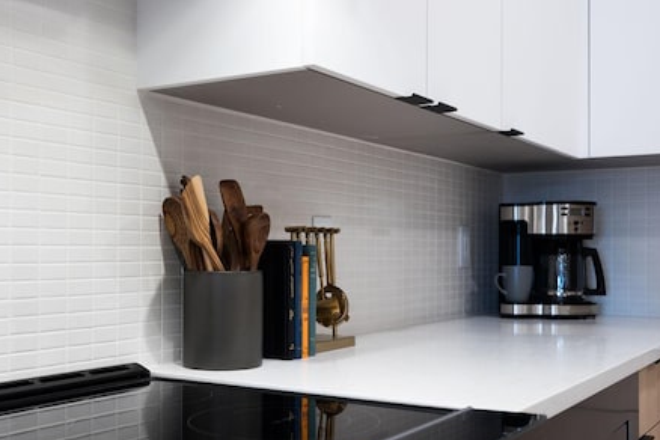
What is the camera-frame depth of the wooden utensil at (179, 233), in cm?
134.6
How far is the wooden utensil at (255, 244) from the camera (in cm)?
139.1
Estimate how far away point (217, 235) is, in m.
1.38
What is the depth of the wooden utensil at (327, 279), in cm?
169.7
